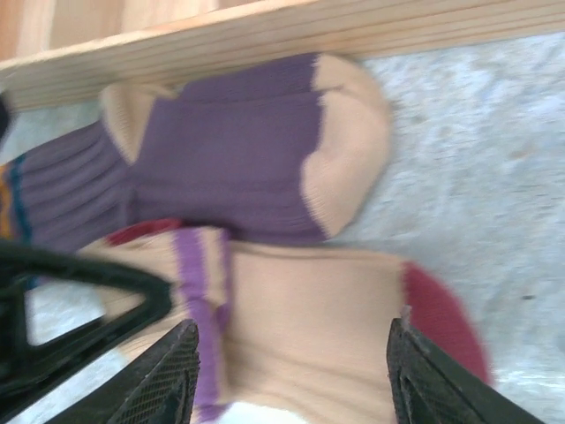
The arm brings its fingertips to the tray at (292, 31) by translating the gripper zero millimetres left, seventy-nine millimetres up and one hundred eleven millimetres forward.
